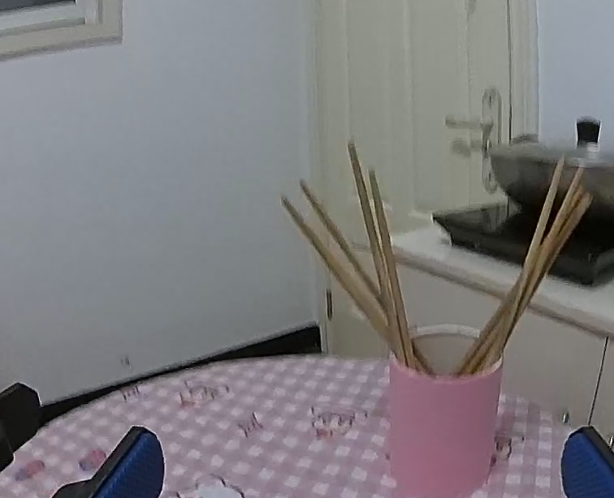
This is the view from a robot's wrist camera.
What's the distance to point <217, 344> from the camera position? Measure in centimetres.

182.6

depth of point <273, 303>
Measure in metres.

1.905

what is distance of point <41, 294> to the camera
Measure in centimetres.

147.9

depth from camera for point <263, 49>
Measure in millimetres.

1669

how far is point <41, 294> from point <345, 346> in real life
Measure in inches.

43.5

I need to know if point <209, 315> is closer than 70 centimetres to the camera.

No.

